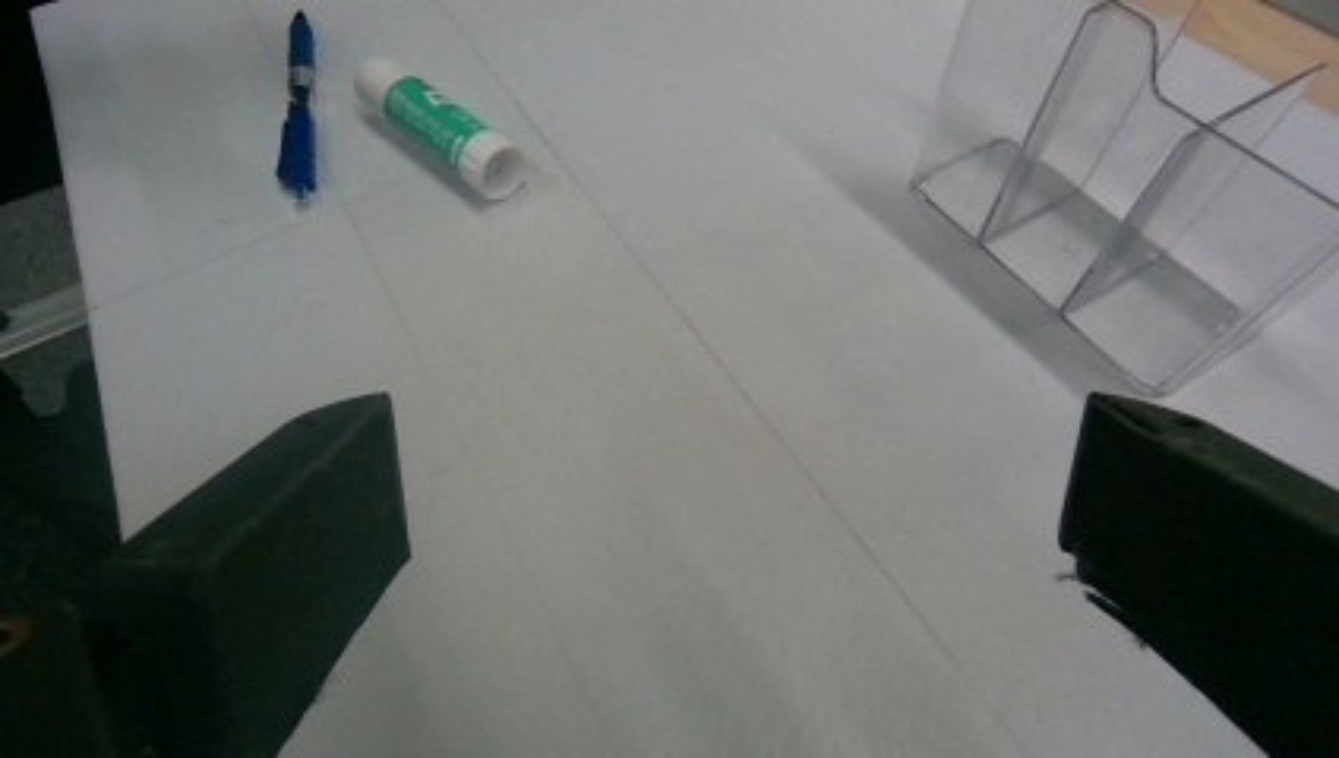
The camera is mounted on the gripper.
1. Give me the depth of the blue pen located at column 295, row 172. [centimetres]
29.8 cm
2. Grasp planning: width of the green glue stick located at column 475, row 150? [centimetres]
2.1 cm
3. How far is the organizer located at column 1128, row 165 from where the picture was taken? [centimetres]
20.7 cm
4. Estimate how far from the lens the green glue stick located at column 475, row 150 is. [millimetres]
278 mm
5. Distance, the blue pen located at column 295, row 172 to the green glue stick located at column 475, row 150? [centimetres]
8.7 cm
